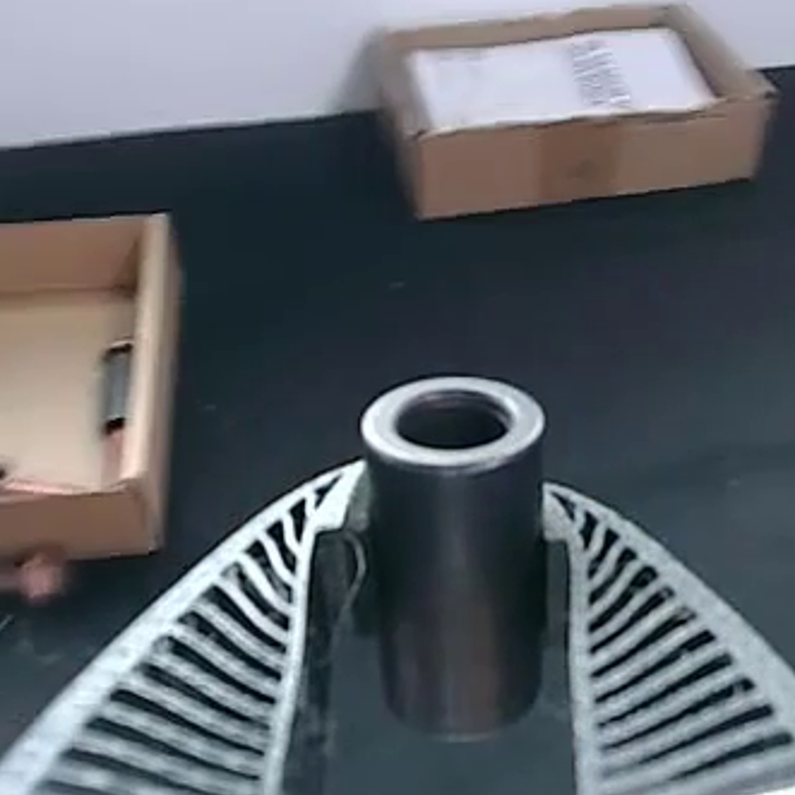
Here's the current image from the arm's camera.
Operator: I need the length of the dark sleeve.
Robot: In real life, the dark sleeve is about 4.2 cm long.
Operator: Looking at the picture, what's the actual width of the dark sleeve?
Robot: The dark sleeve is approximately 2.0 cm in width.
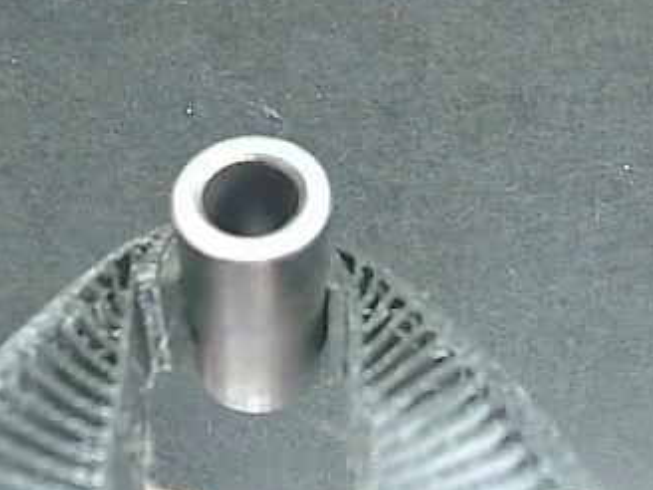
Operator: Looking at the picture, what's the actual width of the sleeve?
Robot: The sleeve is approximately 1.9 cm in width.
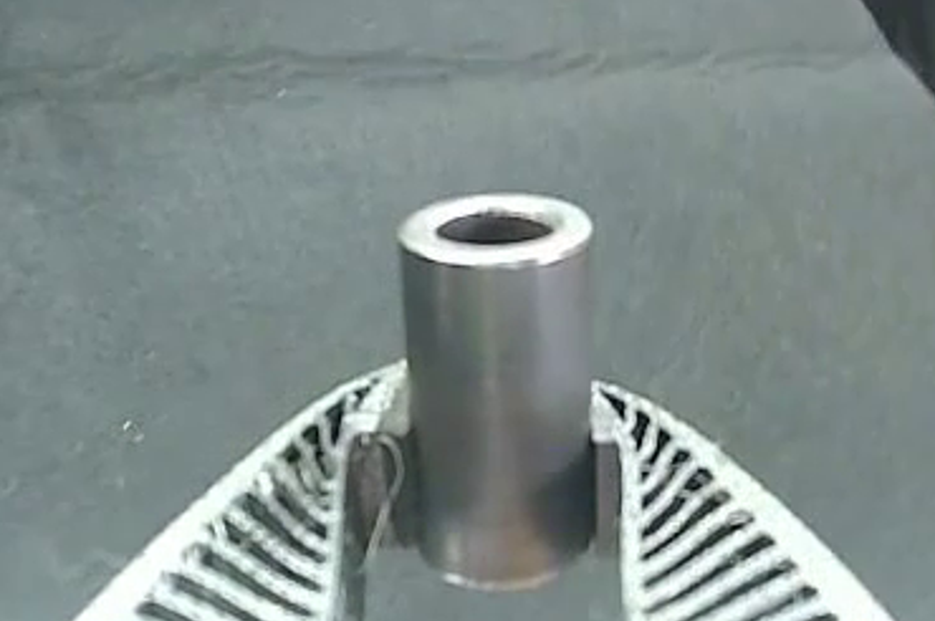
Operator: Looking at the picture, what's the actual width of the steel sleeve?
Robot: The steel sleeve is approximately 1.9 cm in width.
